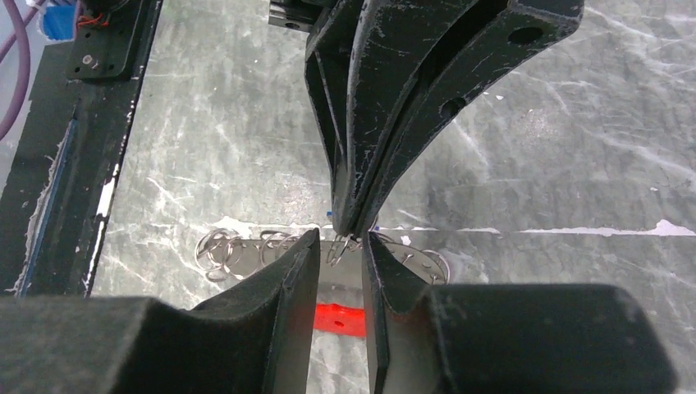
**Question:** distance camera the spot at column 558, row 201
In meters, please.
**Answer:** About 0.237 meters from the camera.

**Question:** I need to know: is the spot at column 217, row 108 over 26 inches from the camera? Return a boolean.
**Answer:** false

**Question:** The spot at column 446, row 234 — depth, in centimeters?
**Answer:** The camera is 24.6 centimeters from the spot at column 446, row 234.

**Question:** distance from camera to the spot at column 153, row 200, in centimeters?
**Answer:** Approximately 30.1 centimeters.

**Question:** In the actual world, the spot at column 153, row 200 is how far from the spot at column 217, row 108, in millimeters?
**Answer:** Straight line: 96 millimeters.

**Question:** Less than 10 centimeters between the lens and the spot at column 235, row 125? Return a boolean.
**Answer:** false

